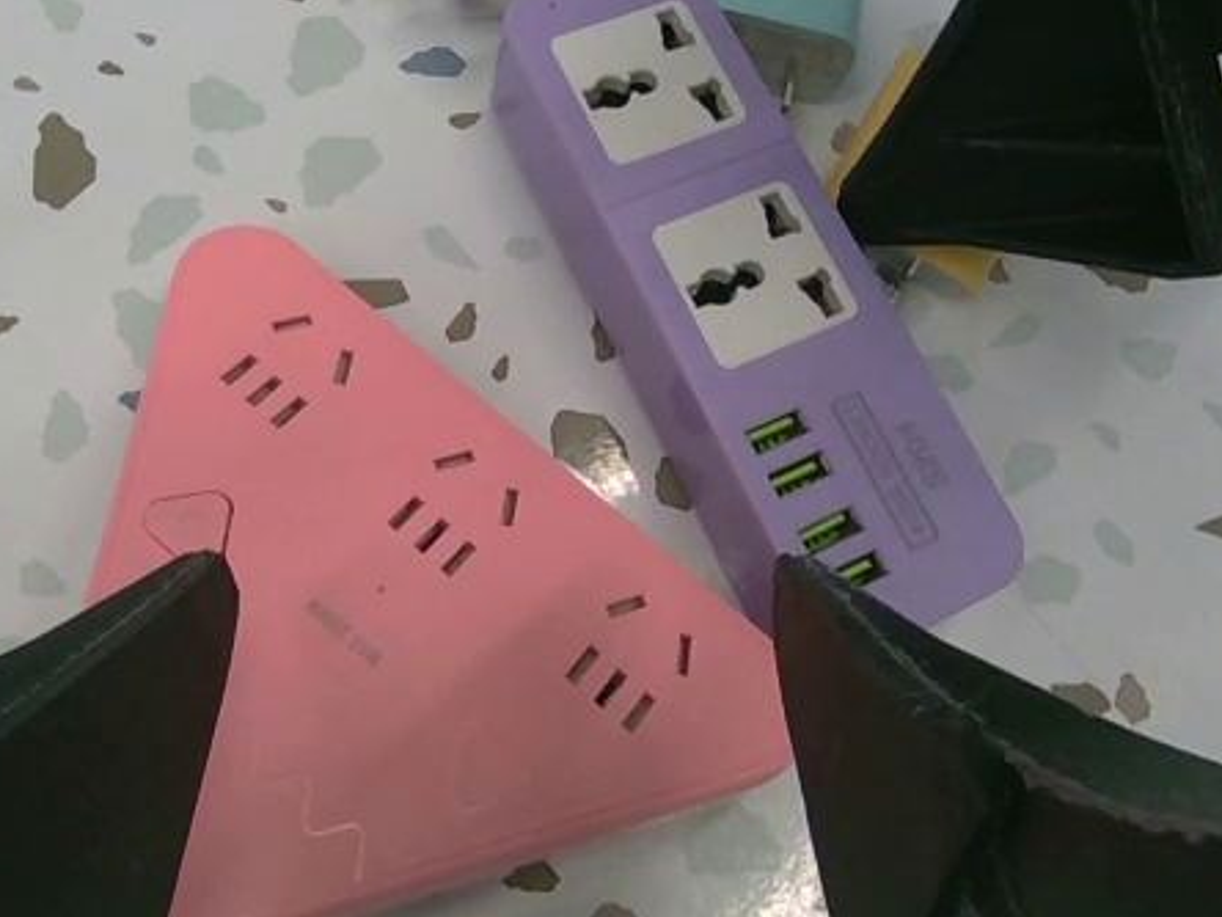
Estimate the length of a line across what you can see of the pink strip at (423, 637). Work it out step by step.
Physical size ~ 11.7 cm
Endpoints: (323, 264), (487, 876)
Apparent size = sqrt((487 - 323)**2 + (876 - 264)**2) = 634 px
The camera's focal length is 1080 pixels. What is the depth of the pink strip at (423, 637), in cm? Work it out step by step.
Distance from the camera = focal length * physical size / apparent size = 1080 * 11.7 / 634 = 19.9 cm
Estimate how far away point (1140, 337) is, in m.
0.266
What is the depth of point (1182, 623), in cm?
24.1
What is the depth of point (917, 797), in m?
0.091
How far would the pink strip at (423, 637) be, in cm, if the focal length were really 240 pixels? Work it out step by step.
Distance from the camera = focal length * physical size / apparent size = 240 * 11.7 / 634 = 4.4 cm
